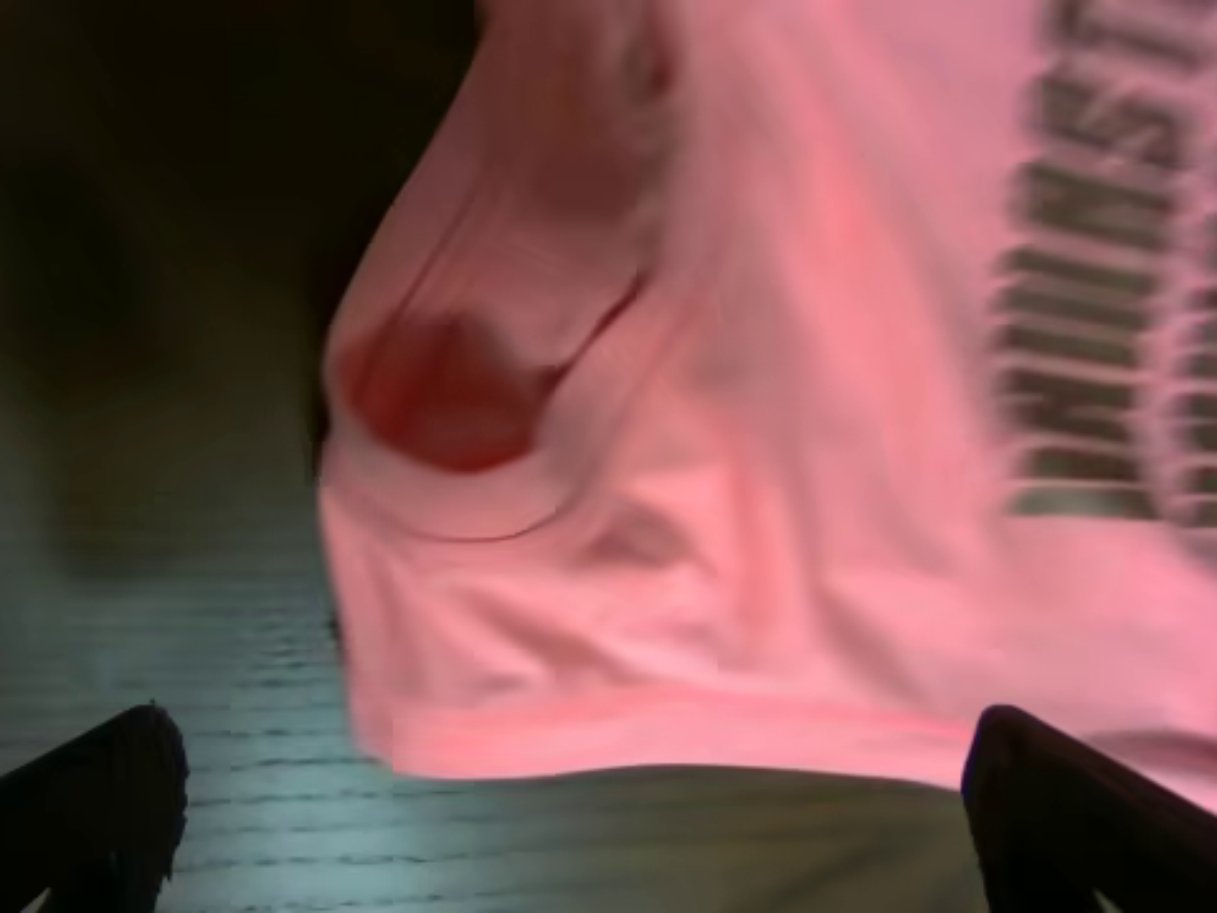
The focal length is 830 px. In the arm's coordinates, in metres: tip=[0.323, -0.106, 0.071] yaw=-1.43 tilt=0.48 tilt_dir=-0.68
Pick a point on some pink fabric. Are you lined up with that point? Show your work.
Pink fabric: pixel (850, 366)
Where the gripper would land: (417, 573)
Offset right in the picture ≈ 0.102 m
Offset up in the picture ≈ 0.043 m
Picture right, in the arm's axes = (cos(yaw), sin(yaw)) = (cos(-1.43), sin(-1.43)) = (0.140, -0.990)
Picture up, in the arm's axes = (-sin(yaw), cos(yaw)) = (0.990, 0.140)
Move = offset right × picture right + offset up × picture up = 0.102 × (0.140, -0.990) + 0.043 × (0.990, 0.140) = (0.057, -0.095) m
Goal = tip + move = (0.323, -0.106) + (0.057, -0.095) = (0.380, -0.201) m
Length of the move = √(0.057² + (-0.095)²) = 0.111 m
Lined up (within 0.02 m)? 0.111 ≥ 0.02, so no
